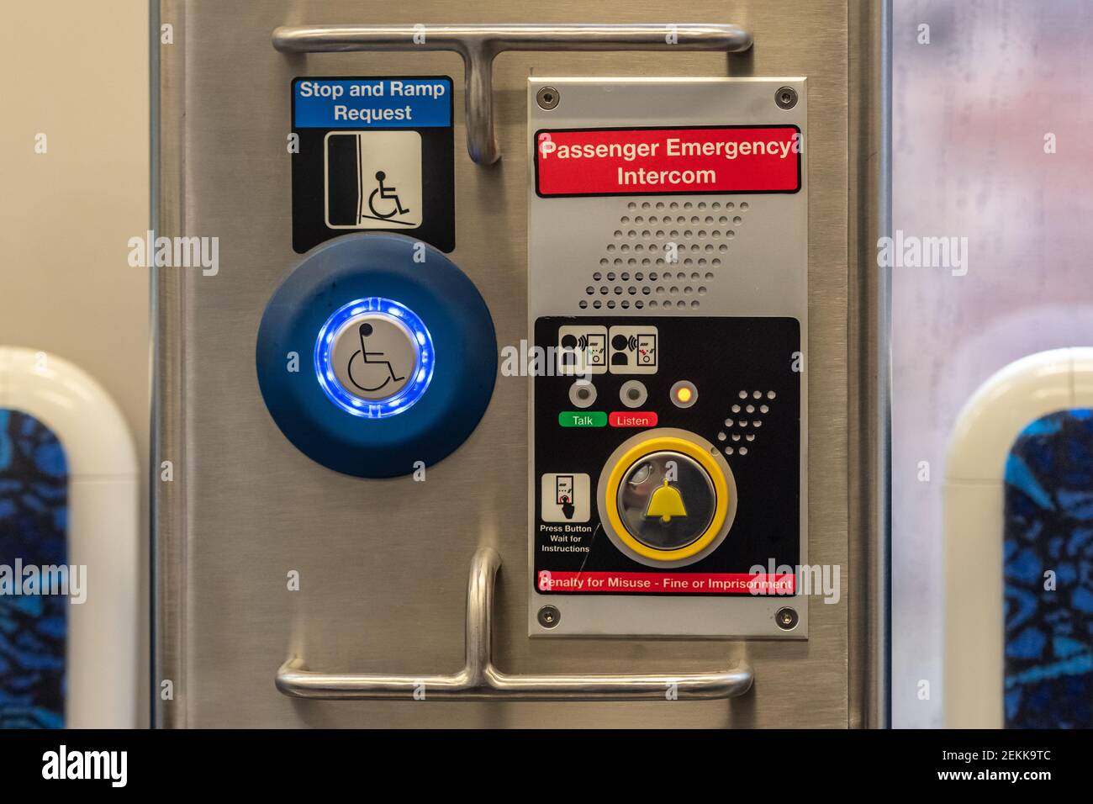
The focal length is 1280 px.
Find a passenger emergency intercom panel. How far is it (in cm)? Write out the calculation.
Location: (667, 357)
Edges: (667, 82), (667, 633)
Size in pixels = 633 − 82 = 551 px
Physical size ≈ 20.3 cm
Depth = focal length × physical size ÷ size in pixels = 1280 × 20.3 ÷ 551 = 47.2 cm
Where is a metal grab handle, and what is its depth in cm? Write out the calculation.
Location: (499, 43)
Edges: (273, 46), (749, 46)
Size in pixels = 749 − 273 = 476 px
Physical size ≈ 17.0 cm
Depth = focal length × physical size ÷ size in pixels = 1280 × 17.0 ÷ 476 = 45.7 cm
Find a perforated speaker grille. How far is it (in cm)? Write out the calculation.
Location: (662, 254)
Edges: (578, 302), (750, 206)
Size in pixels = √((750 − 578)² + (302 − 206)²) = 197 px
Physical size ≈ 7.3 cm
Depth = focal length × physical size ÷ size in pixels = 1280 × 7.3 ÷ 197 = 47.4 cm
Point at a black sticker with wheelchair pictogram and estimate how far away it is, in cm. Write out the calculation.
Location: (372, 160)
Edges: (294, 145), (454, 173)
Size in pixels = √((454 − 294)² + (173 − 145)²) = 162 px
Physical size ≈ 6.0 cm
Depth = focal length × physical size ÷ size in pixels = 1280 × 6.0 ÷ 162 = 47.4 cm
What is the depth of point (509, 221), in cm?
47.4
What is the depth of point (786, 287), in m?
0.470
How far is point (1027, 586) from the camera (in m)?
0.579
